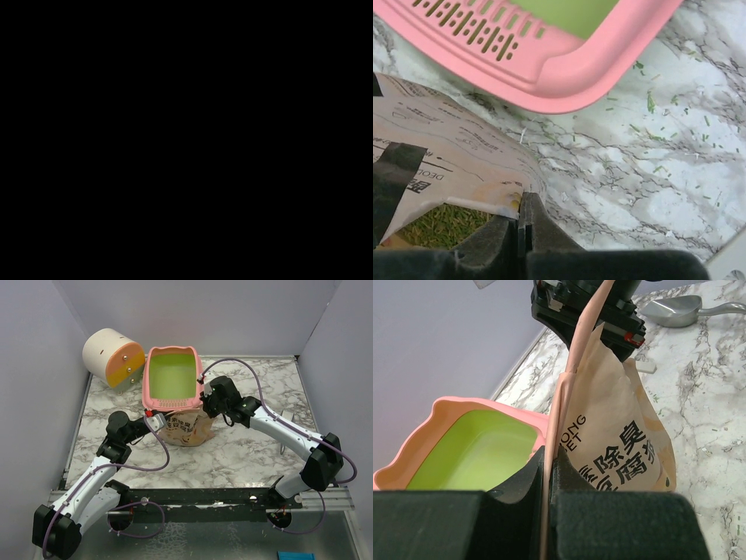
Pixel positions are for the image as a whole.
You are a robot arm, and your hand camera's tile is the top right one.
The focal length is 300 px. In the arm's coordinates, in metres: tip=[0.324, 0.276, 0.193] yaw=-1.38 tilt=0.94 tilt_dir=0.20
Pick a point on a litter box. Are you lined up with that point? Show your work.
Litter box: pixel (542, 62)
Going straight down, the gripper lands at: (529, 186)
Gap right in the image ~ 0.012 m
Gap up in the image ~ 0.099 m
Image right, in the arm's axes = (cos(yaw), sin(yaw)) = (cos(-1.38), sin(-1.38)) = (0.190, -0.982)
Image up, in the arm's axes = (-sin(yaw), cos(yaw)) = (0.982, 0.190)
Move = gap right * image right + gap up * image up = 0.012 * (0.190, -0.982) + 0.099 * (0.982, 0.190) = (0.099, 0.007) m
Target = tip + move = (0.324, 0.276) + (0.099, 0.007) = (0.423, 0.283) m
Distance to move = sqrt(0.099**2 + 0.007**2) = 0.099 m
Lined up (within 0.02 m)? 0.099 >= 0.02, so no
